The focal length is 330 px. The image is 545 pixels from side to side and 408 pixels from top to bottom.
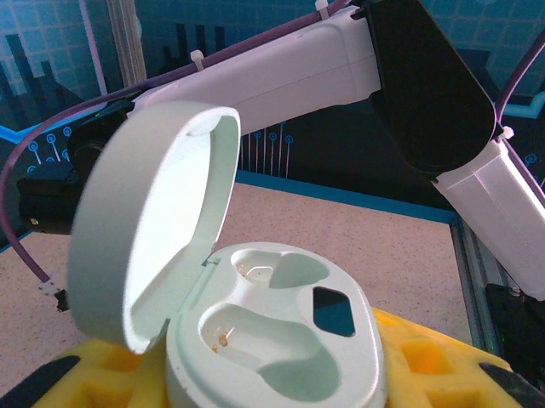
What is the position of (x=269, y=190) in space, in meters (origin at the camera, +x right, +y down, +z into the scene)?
(-0.006, -0.027, 0.701)

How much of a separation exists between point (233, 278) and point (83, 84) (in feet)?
2.35

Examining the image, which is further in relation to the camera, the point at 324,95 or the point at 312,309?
the point at 324,95

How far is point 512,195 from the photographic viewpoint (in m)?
0.26

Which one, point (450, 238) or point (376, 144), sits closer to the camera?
point (450, 238)

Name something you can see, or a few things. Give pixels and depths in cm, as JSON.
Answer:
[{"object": "lid", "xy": [153, 246], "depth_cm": 7.0}, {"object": "pale green case", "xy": [281, 357], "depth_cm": 5.8}]

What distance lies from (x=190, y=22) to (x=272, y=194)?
1.238ft

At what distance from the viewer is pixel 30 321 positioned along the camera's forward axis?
0.42 m

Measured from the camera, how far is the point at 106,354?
0.06 meters

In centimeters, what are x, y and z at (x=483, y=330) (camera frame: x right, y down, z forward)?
(27.7, 16.7, 43.1)

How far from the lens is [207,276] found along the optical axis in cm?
7.4

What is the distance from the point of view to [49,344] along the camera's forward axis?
397 mm

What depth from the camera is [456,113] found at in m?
0.21

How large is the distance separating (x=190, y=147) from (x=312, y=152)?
0.65m

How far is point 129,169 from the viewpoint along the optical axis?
0.04 m

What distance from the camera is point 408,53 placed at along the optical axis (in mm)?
198

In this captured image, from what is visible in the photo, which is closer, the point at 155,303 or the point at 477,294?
the point at 155,303

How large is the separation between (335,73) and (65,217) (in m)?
0.26
